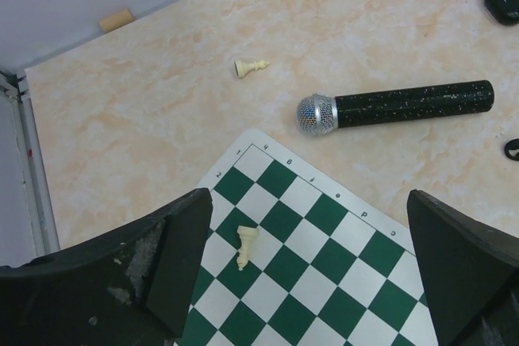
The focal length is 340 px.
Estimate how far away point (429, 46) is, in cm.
47.2
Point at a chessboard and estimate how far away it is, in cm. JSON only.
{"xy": [324, 290], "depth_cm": 36.2}
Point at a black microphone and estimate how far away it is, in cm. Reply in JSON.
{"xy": [327, 113], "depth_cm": 39.5}
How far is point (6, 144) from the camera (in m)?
0.501
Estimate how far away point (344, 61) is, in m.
0.476
